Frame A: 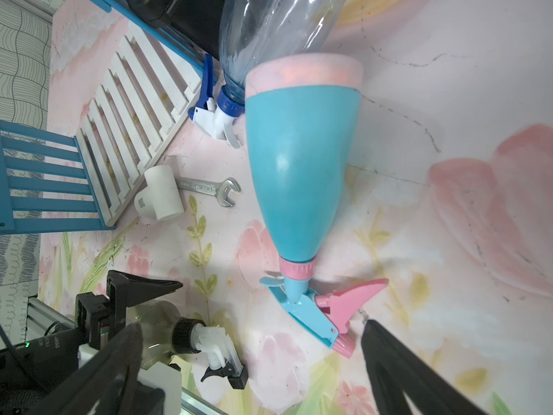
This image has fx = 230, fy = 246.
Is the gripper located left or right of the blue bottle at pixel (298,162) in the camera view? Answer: Left
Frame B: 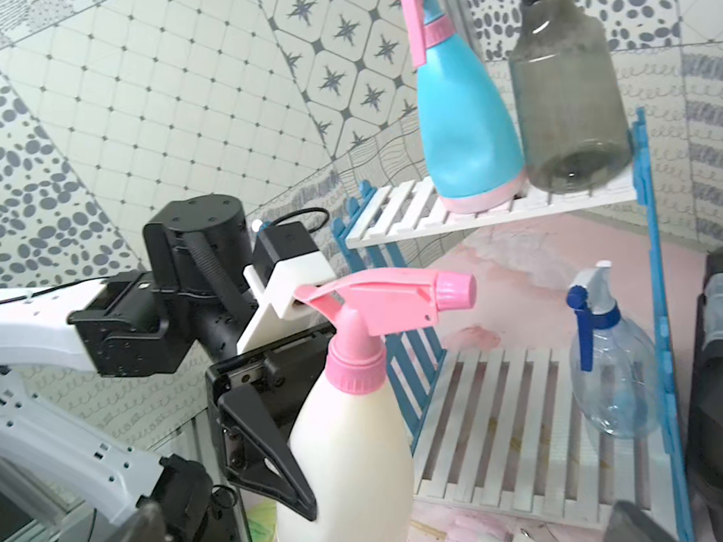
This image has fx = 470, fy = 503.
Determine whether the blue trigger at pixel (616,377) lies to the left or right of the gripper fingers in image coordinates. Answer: Right
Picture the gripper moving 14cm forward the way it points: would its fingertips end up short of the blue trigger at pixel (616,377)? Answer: Yes
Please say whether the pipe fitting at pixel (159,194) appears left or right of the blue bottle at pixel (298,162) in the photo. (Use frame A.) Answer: Left
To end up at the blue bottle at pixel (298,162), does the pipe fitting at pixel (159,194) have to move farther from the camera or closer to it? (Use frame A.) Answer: Closer
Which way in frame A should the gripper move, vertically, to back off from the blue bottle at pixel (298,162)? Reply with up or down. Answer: Down
